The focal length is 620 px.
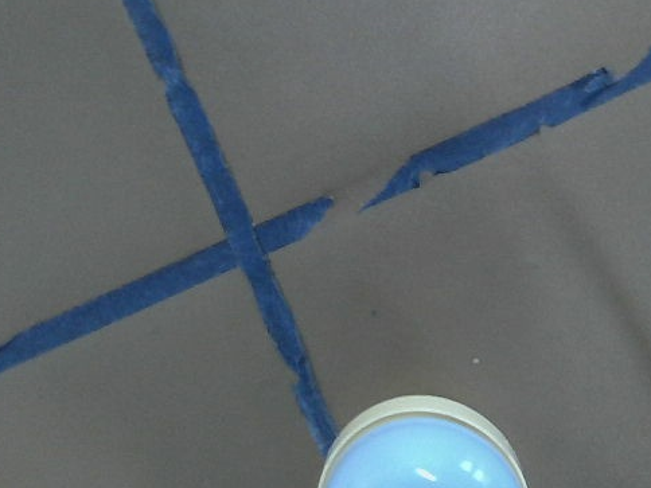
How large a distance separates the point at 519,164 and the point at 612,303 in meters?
0.05

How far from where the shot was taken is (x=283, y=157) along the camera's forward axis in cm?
20.0

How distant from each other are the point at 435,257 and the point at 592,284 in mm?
48

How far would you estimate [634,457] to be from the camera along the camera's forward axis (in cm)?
18.7

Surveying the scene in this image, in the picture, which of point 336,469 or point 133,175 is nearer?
point 336,469

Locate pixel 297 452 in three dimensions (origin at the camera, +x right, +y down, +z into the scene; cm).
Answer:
(-0.9, 6.7, 20.2)

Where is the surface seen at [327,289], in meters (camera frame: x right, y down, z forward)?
(0.001, 0.015, 0.199)

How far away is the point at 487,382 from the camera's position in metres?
0.19

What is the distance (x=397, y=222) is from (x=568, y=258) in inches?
2.10

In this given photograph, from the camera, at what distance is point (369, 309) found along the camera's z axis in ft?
0.65

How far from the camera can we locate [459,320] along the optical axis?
193 millimetres

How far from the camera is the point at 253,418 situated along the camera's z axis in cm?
20.4

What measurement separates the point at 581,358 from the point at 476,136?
0.247ft

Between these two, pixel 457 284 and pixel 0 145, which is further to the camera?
pixel 0 145

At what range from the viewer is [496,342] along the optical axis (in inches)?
7.55

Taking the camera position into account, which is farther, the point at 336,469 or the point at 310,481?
the point at 310,481

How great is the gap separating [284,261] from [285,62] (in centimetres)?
6.4

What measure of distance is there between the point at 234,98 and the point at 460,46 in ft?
0.24

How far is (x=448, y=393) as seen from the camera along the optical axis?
0.638 ft

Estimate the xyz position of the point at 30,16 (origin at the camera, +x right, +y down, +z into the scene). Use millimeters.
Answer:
(-100, -77, 212)

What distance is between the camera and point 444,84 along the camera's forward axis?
7.56 inches
